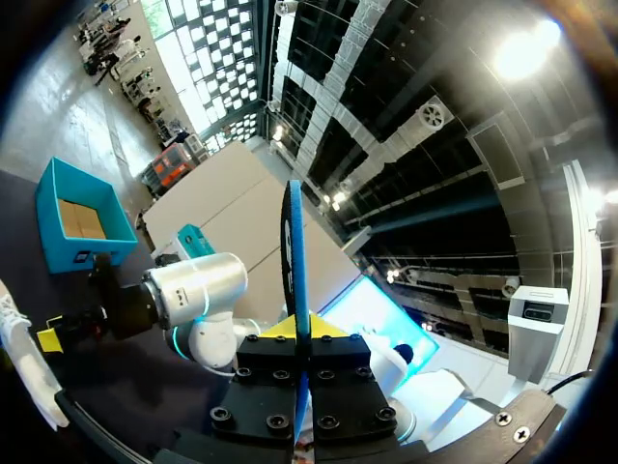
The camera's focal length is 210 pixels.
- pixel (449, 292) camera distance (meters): 5.47
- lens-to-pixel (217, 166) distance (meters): 2.30
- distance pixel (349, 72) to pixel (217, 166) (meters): 3.52
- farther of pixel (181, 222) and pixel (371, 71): pixel (371, 71)
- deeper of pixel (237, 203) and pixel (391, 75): pixel (391, 75)
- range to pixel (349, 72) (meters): 3.30
